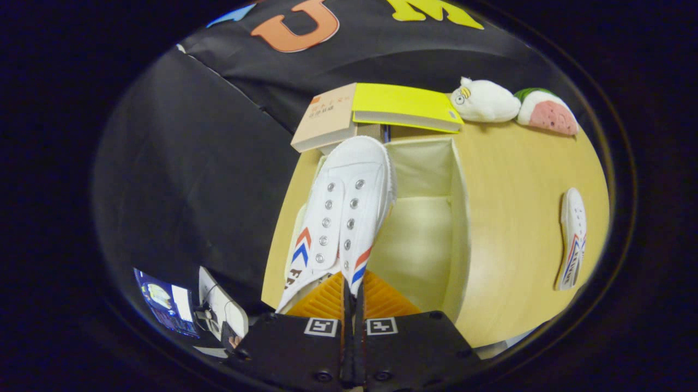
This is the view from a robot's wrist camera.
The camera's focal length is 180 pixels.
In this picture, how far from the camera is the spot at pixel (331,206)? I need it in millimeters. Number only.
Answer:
139
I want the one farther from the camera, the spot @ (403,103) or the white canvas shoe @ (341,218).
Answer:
spot @ (403,103)
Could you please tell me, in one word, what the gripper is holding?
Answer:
Shoe
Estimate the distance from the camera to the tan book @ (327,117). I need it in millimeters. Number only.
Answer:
385
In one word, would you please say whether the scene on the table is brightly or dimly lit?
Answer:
Brightly
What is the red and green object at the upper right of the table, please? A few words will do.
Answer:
A watermelon slice plush
